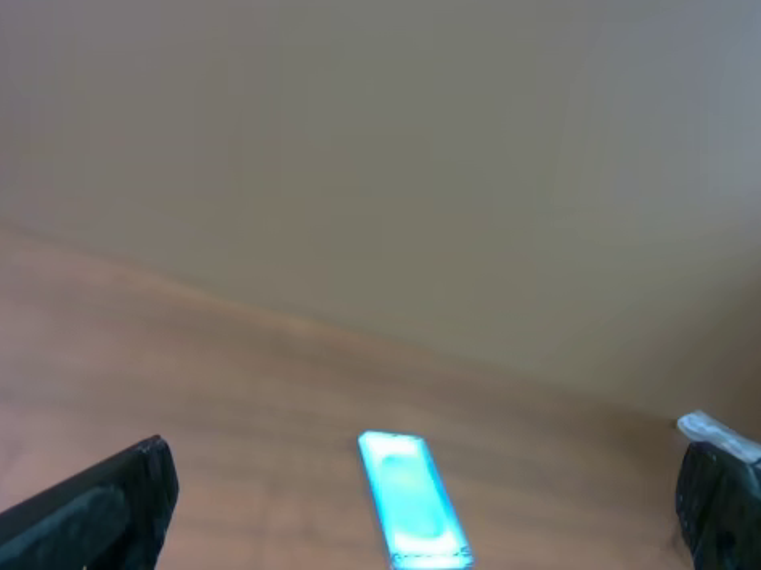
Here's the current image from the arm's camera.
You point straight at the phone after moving 1 cm left and 30 cm down.
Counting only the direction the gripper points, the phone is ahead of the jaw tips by 22 cm.
